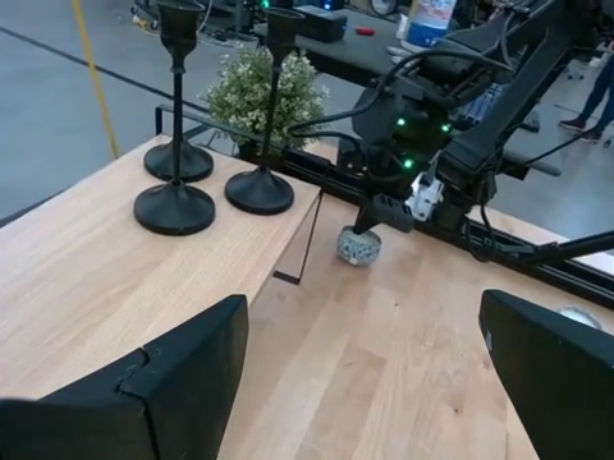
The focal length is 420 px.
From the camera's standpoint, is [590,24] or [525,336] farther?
[590,24]

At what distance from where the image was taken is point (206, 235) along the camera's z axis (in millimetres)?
354

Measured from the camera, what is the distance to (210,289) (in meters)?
0.306

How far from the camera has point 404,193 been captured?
0.527 metres

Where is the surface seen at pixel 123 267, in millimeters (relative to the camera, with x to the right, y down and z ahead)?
(-134, 28, 307)

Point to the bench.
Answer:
[65,281]

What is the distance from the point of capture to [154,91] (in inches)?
113.26

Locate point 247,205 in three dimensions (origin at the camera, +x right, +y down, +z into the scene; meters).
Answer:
(-0.055, -0.023, 0.387)

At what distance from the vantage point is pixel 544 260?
626 millimetres

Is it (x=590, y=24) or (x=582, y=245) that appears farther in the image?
(x=582, y=245)

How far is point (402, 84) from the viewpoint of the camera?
0.434 meters

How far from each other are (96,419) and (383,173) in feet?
1.582

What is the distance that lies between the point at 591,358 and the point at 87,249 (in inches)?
12.81

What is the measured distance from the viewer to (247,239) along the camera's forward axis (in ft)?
1.182

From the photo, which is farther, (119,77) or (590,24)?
(119,77)

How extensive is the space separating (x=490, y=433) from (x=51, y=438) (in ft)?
1.539

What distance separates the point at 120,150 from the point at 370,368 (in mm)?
2221

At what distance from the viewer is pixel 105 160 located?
86.93 inches
